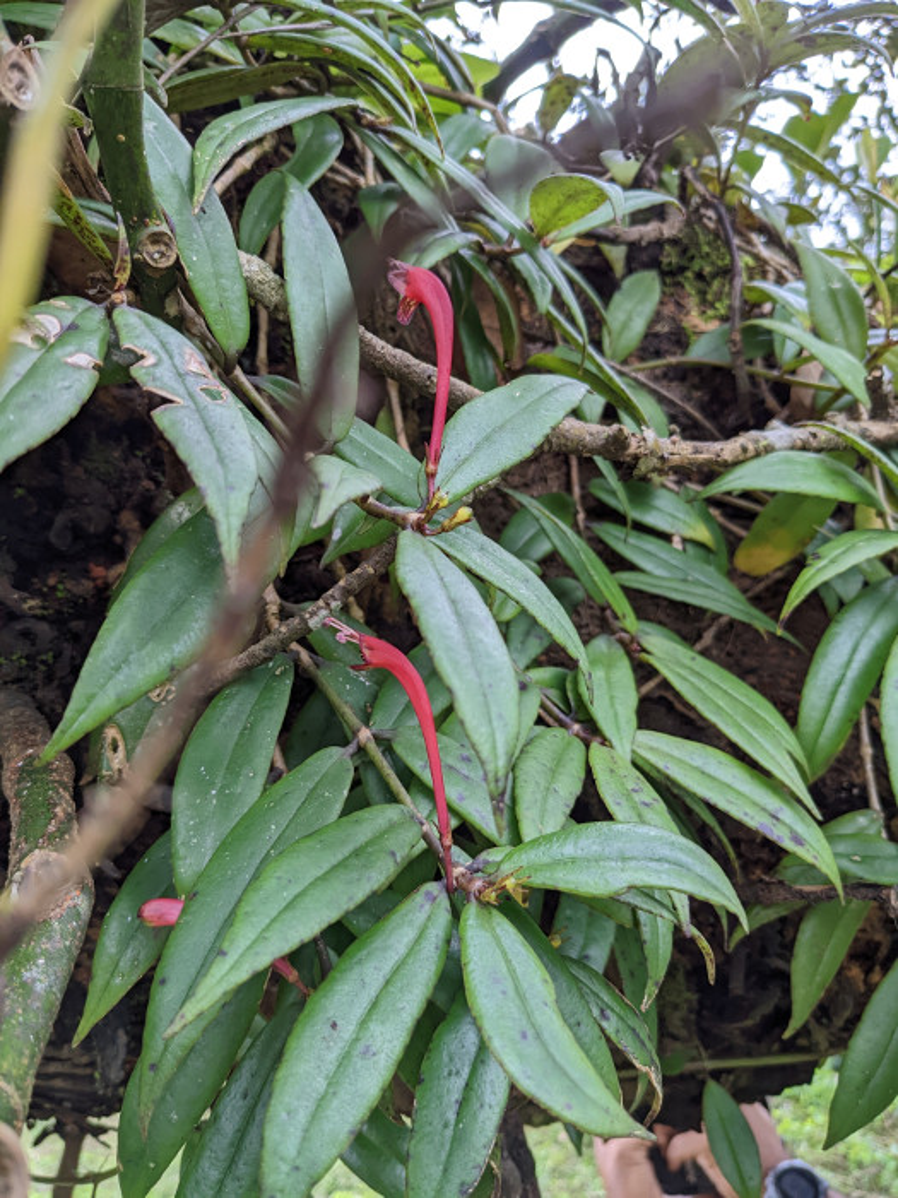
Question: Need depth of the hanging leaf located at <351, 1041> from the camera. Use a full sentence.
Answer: Along the camera's viewing axis, the hanging leaf located at <351, 1041> is 259 millimeters out.

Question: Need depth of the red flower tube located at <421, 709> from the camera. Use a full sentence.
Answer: Along the camera's viewing axis, the red flower tube located at <421, 709> is 291 millimeters out.

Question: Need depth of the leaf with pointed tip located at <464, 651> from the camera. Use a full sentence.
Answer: Along the camera's viewing axis, the leaf with pointed tip located at <464, 651> is 260 millimeters out.

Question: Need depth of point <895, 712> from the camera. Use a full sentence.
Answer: Along the camera's viewing axis, point <895, 712> is 378 millimeters out.

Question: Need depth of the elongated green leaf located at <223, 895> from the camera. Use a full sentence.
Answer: Along the camera's viewing axis, the elongated green leaf located at <223, 895> is 285 millimeters out.

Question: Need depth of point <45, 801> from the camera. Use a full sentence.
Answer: Along the camera's viewing axis, point <45, 801> is 333 millimeters out.

